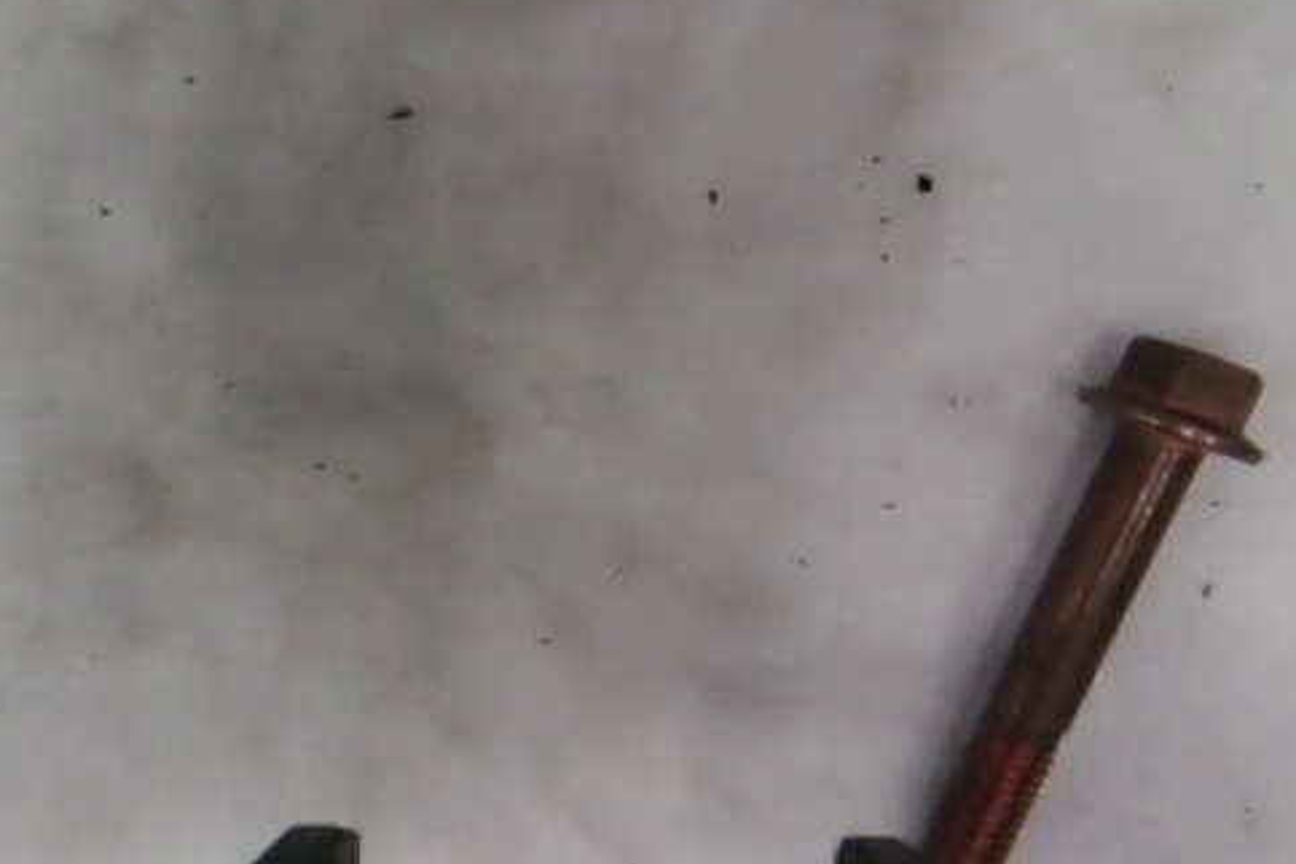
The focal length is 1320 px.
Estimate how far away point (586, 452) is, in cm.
16.3
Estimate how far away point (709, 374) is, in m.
0.160
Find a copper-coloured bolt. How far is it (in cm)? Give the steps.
Location: (1093, 605)
Edge pixels: (934, 804), (1212, 358)
Apparent size = √((1212 − 934)² + (804 − 358)²) = 526 px
Real size ≈ 6.1 cm
Distance from the camera = focal length × real size ÷ apparent size = 1320 × 6.1 ÷ 526 = 15.3 cm
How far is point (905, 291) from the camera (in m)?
0.156
